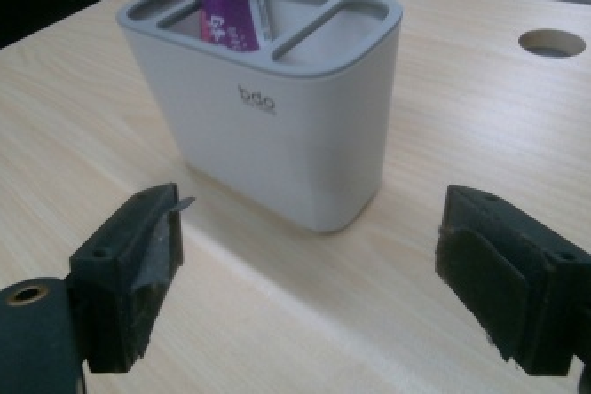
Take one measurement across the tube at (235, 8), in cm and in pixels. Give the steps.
Real span ~ 3.7 cm
Endpoints: (200, 12), (265, 5)
Span in pixels = sqrt((265 - 200)**2 + (12 - 5)**2) = 65 px
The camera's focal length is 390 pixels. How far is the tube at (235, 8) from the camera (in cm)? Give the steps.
Distance from the camera = focal length * real span / span in pixels = 390 * 3.7 / 65 = 22.2 cm
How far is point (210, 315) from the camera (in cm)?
20.8
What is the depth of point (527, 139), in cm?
26.1
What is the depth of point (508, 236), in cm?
7.3
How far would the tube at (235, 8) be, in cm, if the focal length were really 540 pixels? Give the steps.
Distance from the camera = focal length * real span / span in pixels = 540 * 3.7 / 65 = 30.7 cm
